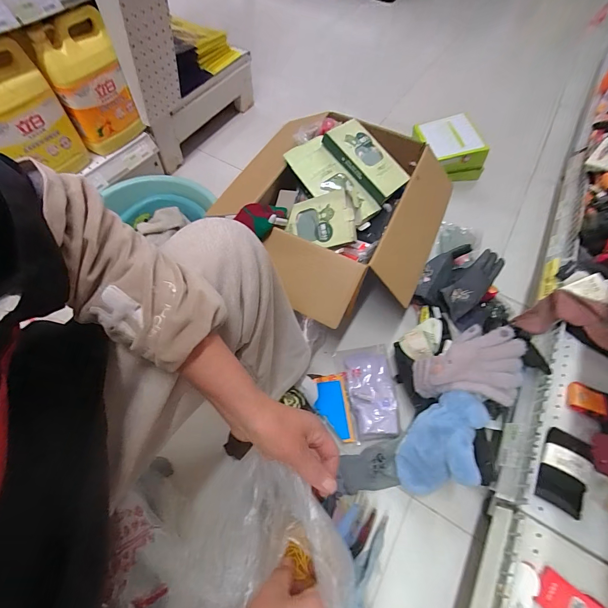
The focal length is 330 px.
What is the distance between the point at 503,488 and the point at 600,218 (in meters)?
0.66

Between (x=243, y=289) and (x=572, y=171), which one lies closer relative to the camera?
(x=243, y=289)

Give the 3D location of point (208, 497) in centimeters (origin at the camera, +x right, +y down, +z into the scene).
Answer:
(-19.0, 38.3, 65.0)

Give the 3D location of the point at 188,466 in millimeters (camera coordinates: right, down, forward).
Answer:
(-238, 337, 681)

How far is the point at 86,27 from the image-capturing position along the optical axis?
0.70m

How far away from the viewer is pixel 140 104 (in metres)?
0.84

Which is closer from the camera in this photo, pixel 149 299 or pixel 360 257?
pixel 149 299

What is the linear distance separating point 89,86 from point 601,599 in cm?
134.8

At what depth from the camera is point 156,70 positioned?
0.81 meters

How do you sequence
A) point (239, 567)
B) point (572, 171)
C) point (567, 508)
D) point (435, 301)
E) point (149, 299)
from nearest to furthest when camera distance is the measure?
point (149, 299), point (239, 567), point (567, 508), point (435, 301), point (572, 171)

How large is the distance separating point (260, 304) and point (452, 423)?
43.2 centimetres

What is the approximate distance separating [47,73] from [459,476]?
112.2 centimetres

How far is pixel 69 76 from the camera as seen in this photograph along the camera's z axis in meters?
0.71

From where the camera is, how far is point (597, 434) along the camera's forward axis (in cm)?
58.6

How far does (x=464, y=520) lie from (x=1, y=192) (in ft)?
2.76

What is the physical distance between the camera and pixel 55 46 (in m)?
0.68

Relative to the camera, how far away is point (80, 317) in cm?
30.2

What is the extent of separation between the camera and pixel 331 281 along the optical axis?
2.235 ft

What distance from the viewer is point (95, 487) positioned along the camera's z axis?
0.32 meters

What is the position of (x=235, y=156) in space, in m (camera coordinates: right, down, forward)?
(-0.240, -0.520, 1.160)

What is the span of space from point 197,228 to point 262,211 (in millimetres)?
354

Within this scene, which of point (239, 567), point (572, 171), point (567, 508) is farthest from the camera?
point (572, 171)

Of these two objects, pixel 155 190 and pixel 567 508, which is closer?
pixel 567 508
